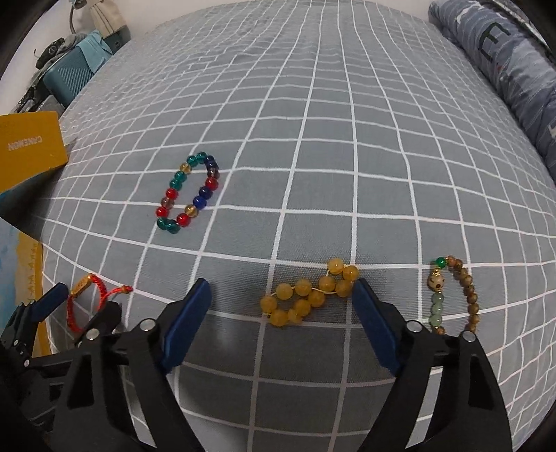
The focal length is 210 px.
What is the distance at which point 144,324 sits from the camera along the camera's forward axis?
0.215 ft

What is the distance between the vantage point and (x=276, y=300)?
120 millimetres

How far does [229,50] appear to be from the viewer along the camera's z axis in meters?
0.33

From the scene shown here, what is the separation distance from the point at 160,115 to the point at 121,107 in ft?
0.57

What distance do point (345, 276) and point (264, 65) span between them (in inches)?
13.20

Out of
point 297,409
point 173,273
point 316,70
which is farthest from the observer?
point 316,70

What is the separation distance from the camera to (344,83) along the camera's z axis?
9.33 inches

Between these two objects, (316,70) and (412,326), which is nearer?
(412,326)

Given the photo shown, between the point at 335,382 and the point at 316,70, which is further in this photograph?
the point at 316,70

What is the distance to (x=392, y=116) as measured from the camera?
199 mm

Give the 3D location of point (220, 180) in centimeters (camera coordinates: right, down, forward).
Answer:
(-5.2, -3.7, 16.6)

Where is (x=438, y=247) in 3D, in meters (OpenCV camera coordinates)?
(0.113, 0.015, 0.127)

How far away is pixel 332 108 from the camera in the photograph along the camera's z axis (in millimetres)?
205

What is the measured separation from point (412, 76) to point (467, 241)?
0.32 meters

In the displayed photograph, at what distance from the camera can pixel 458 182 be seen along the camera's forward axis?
0.498 feet

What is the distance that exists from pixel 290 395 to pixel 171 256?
121 mm

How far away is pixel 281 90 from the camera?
22.8 centimetres
